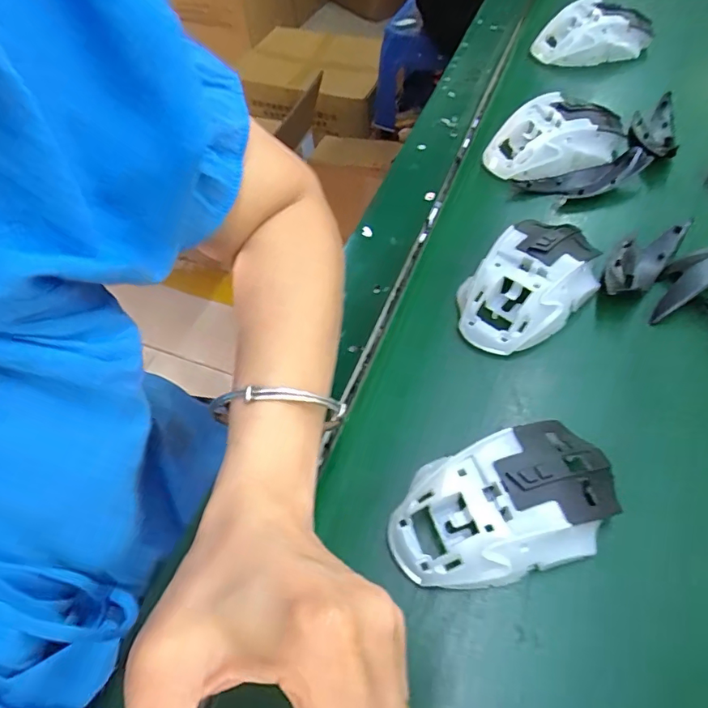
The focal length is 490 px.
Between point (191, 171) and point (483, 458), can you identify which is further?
point (483, 458)

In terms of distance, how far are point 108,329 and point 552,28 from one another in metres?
0.53

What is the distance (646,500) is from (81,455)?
0.33 meters

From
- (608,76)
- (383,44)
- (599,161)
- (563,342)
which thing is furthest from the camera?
(383,44)

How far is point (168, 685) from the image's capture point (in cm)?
14.4

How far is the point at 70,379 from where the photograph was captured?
184 mm

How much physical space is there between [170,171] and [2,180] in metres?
0.06

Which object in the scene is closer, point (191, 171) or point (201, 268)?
point (191, 171)

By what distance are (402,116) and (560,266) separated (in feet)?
3.90

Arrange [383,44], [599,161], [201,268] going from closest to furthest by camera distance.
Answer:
[599,161] < [383,44] < [201,268]

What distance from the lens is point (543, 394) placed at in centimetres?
31.7

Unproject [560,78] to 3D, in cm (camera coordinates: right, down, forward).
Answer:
(20.1, -26.7, 47.9)

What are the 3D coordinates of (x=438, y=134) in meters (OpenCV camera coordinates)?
(0.076, -0.198, 0.444)

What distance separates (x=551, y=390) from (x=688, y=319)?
0.318 feet

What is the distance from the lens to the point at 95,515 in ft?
0.67

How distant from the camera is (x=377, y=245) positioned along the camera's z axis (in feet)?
1.22

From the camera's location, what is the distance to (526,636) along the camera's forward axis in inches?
9.00

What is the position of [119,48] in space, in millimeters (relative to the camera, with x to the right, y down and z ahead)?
(-84, -109, 176)

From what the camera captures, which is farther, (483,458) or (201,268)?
(201,268)

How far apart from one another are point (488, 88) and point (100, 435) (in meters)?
0.47

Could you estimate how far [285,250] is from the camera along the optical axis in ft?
0.89

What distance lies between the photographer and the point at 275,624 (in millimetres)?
148

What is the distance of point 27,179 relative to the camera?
0.16 metres
